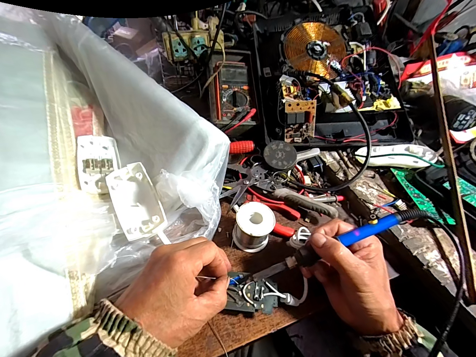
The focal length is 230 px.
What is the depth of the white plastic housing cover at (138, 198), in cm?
30.1
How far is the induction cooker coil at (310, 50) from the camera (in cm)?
49.6
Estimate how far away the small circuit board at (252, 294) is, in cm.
26.3
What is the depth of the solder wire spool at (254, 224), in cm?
31.8
